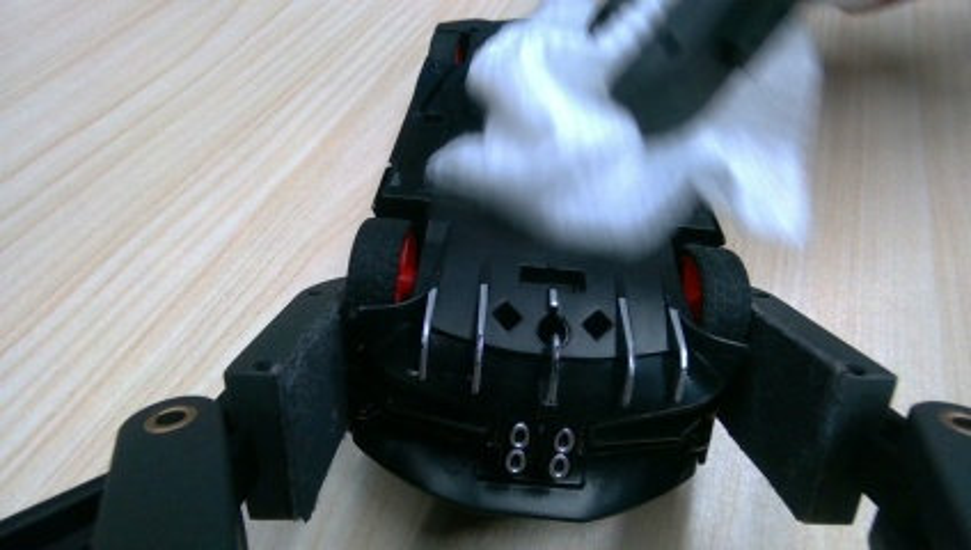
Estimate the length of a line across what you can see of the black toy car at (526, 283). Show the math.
Real size ≈ 6.2 cm
Opposite edges: (367, 221), (736, 365)
Size in the image = √((736 - 367)² + (365 - 221)²) = 396 px
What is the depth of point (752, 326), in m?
0.077
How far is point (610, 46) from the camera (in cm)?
8.3
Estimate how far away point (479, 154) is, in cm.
8.1
